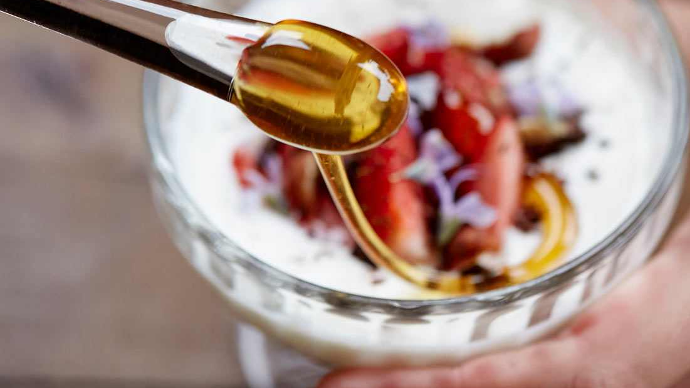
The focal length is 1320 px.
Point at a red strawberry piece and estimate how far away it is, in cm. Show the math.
Position in the image: (492, 193)
Edge pixels: (467, 267), (514, 120)
Apparent size = √((514 - 467)² + (267 - 120)²) = 154 px
Real size ≈ 2.6 cm
Distance from the camera = focal length × real size / apparent size = 1320 × 2.6 / 154 = 22.3 cm
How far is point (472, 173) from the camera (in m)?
0.221
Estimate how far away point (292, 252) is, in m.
0.217
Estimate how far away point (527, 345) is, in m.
0.222
